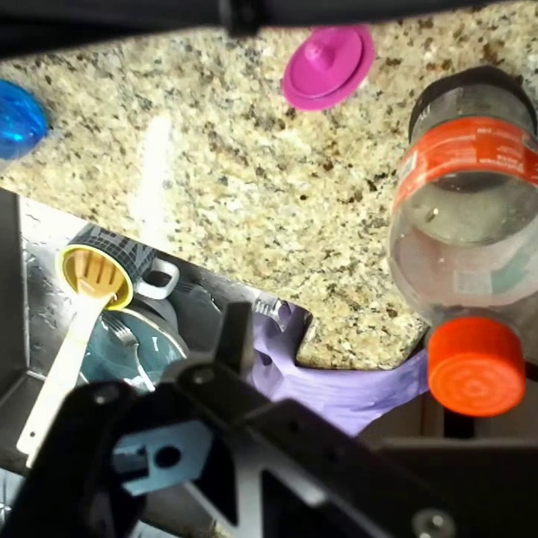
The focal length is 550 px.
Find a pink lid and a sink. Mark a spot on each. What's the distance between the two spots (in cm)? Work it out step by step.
Pink lid: pixel (321, 67), depth ≈ 27.4 cm
Sink: pixel (22, 277), depth ≈ 80.6 cm
Difference in the image plane ≈ 43.5 cm
Depth difference = 80.6 - 27.4 = 53.2 cm
Total distance = sqrt(difference in the image plane^2 + depth difference^2) = sqrt(43.5^2 + 53.2^2) = 68.7 cm
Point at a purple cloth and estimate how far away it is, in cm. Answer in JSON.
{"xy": [342, 389], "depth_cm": 53.1}
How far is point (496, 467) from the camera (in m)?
0.091
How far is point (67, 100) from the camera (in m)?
0.417
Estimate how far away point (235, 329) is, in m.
0.138
